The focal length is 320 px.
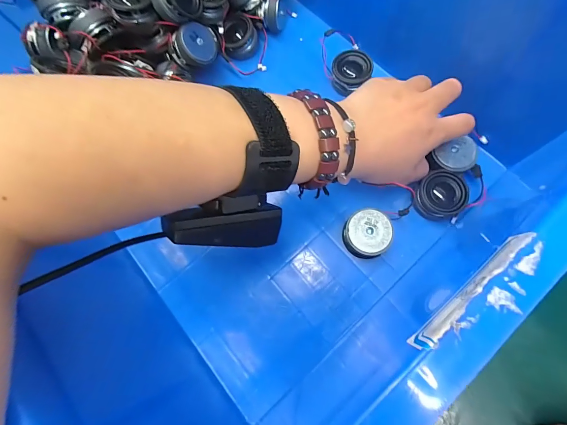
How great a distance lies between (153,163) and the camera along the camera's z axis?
0.14 m

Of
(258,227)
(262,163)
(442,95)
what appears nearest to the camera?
(262,163)

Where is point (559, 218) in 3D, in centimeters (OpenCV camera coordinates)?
(10.7, 0.2, 12.1)

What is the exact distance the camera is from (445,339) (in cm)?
11.4

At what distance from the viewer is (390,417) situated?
111mm

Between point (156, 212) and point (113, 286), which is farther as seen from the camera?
point (113, 286)

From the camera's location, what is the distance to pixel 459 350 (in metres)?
0.11

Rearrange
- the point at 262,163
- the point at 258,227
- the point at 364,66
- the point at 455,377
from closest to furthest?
1. the point at 455,377
2. the point at 262,163
3. the point at 258,227
4. the point at 364,66

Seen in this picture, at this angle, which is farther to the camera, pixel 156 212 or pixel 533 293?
pixel 156 212

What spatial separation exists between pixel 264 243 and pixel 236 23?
0.25 meters

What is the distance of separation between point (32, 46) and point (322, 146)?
0.29m

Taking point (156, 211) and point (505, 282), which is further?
point (156, 211)

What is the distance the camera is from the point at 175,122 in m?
0.14

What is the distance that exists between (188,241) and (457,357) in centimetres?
14.1

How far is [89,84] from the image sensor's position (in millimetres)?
127

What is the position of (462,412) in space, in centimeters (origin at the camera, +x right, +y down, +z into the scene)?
(13.7, 15.1, 25.2)

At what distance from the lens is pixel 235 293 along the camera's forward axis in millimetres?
293

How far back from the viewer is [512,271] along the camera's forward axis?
11.7 cm

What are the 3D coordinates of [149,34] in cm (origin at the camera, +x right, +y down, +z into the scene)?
(-12.4, -16.6, 29.5)

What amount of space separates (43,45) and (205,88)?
0.24 meters

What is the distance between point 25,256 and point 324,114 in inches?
6.07

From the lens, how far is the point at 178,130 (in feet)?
0.47

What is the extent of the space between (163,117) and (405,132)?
163 mm
